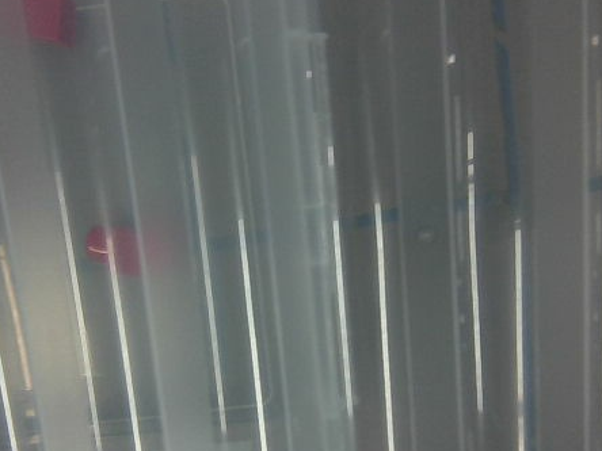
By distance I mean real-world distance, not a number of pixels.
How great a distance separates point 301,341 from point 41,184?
0.138 m

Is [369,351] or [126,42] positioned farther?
[369,351]

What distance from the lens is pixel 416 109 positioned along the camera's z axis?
0.281 meters

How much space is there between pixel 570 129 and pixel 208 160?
6.40 inches

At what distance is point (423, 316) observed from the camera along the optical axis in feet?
0.963

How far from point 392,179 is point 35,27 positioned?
16.8 centimetres

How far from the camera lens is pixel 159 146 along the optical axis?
28.1 cm

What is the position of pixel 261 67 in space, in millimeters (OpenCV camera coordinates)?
(-17, -69, 278)

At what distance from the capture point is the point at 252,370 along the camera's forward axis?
29.5cm

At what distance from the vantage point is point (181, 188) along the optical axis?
28.4 cm

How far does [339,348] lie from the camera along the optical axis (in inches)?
11.61

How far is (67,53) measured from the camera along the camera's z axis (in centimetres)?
27.5

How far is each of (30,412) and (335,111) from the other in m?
0.202

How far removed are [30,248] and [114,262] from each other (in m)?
0.038

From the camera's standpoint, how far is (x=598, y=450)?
30.2 centimetres

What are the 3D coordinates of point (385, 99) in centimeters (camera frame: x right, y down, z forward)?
(3.7, -5.6, 28.1)

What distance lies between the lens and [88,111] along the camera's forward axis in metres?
0.278

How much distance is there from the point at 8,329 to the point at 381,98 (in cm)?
20.2

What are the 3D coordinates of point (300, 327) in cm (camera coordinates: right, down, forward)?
(0.0, 4.8, 29.3)
